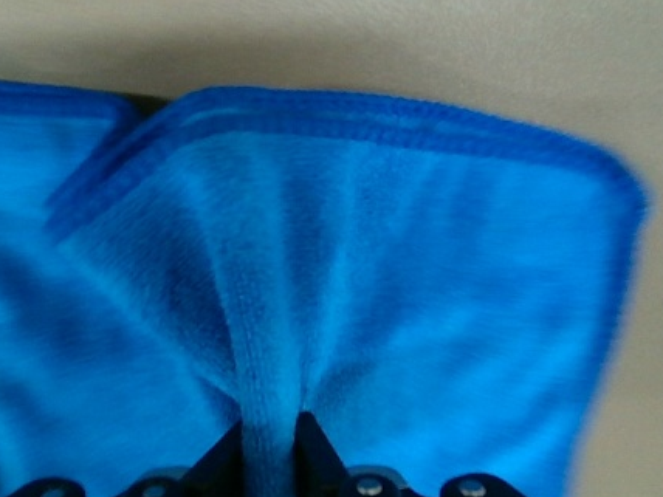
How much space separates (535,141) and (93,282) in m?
0.131

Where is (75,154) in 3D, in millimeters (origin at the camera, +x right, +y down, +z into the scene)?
(-69, -26, 159)

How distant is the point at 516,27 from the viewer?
16.1 cm

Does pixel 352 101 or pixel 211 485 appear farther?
pixel 352 101

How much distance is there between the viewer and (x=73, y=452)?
191mm

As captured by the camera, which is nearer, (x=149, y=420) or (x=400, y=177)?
(x=400, y=177)

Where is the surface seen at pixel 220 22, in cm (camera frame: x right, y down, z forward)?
(-3.0, -6.1, 15.9)

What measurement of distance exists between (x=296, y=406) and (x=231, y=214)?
49 mm

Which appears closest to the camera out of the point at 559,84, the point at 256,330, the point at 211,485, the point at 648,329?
the point at 211,485

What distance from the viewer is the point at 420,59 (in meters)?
0.164

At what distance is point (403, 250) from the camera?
0.560ft

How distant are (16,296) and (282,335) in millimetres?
85

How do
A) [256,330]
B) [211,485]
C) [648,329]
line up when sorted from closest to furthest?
1. [211,485]
2. [256,330]
3. [648,329]

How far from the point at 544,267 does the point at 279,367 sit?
8.7 cm

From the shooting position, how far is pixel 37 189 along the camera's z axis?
163 millimetres

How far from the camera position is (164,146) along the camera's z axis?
0.492 ft

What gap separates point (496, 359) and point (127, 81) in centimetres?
13.7

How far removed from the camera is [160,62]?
163 mm

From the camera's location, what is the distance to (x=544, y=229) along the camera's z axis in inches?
6.92

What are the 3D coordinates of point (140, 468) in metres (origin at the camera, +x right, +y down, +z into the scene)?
(-0.060, 0.069, 0.190)

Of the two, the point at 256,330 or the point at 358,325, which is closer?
the point at 256,330

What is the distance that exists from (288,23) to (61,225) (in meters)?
0.083

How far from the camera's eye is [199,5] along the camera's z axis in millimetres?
157
